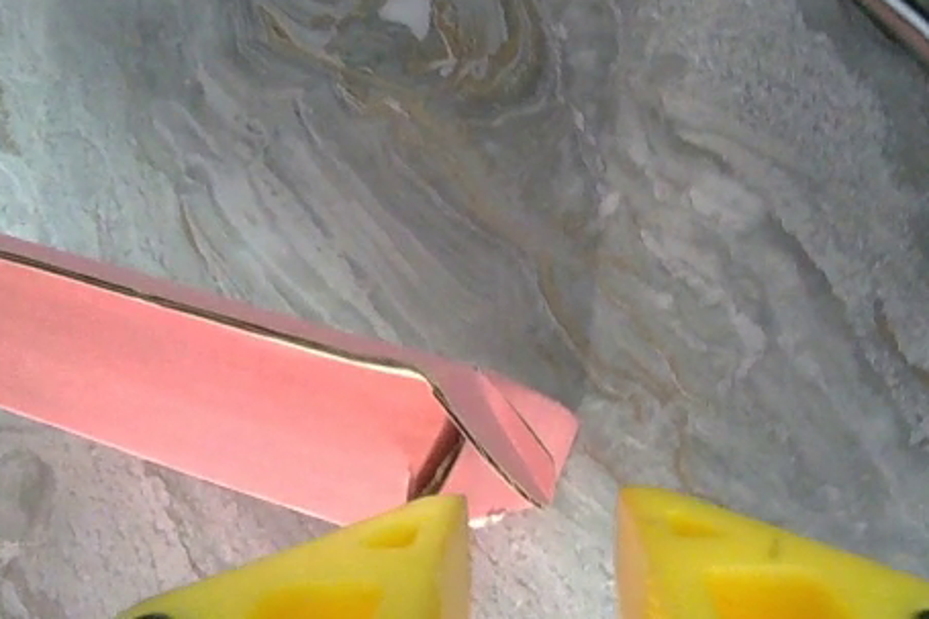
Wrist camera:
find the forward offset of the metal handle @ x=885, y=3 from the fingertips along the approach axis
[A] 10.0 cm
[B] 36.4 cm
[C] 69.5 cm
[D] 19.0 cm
[D]
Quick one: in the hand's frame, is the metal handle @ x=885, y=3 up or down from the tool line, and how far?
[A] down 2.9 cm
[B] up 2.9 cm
[B]
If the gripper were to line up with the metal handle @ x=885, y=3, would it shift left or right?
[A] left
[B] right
[B]
